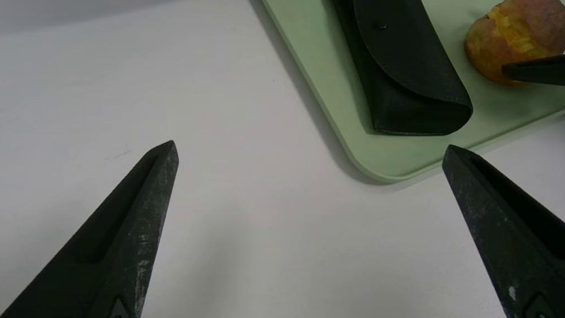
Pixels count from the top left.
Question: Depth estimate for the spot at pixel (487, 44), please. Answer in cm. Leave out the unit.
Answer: 30.5

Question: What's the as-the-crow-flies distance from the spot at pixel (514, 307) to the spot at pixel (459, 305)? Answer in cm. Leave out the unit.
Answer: 17.2

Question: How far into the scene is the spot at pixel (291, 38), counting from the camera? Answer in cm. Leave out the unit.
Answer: 30.8

